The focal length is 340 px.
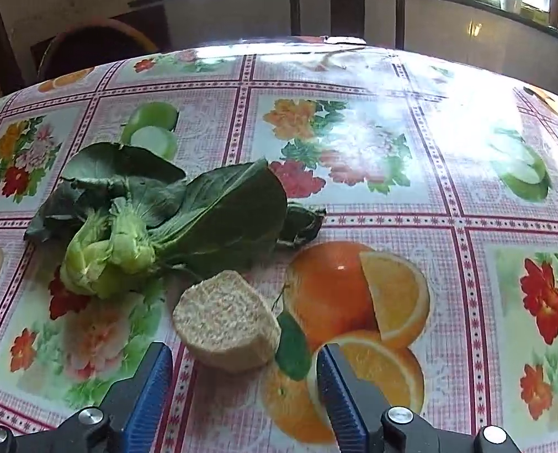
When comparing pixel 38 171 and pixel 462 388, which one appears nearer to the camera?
pixel 462 388

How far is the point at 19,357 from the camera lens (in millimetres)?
124

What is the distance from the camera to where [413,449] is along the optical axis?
0.061m

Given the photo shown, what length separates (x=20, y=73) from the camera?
1.186m

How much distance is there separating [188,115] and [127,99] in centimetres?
6.0

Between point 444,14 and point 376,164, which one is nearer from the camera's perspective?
point 376,164

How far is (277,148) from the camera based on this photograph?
20.2cm

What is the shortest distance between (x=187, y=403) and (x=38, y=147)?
23.3 cm

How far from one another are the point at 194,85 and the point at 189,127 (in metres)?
0.046

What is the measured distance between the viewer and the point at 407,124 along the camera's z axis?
8.13 inches

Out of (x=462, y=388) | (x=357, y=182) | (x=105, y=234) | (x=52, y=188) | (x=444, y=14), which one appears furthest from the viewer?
(x=444, y=14)

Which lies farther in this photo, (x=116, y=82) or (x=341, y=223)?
(x=116, y=82)

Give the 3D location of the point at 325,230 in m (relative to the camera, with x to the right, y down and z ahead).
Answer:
(0.022, 0.002, 0.163)

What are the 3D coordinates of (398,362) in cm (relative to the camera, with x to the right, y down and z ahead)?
(4.9, 5.2, 12.2)

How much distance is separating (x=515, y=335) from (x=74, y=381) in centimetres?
19.9

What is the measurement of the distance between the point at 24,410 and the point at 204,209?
13.4 centimetres

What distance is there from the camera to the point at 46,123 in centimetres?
23.1

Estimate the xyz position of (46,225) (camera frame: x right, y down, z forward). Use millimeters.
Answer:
(-133, -4, 163)

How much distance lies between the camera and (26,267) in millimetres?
164

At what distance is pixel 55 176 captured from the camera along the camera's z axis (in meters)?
0.206

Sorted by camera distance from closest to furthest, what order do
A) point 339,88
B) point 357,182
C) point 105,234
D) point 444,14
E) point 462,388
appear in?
point 462,388
point 105,234
point 357,182
point 339,88
point 444,14

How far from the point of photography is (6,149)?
22.3cm

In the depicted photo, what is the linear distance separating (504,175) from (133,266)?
0.213m
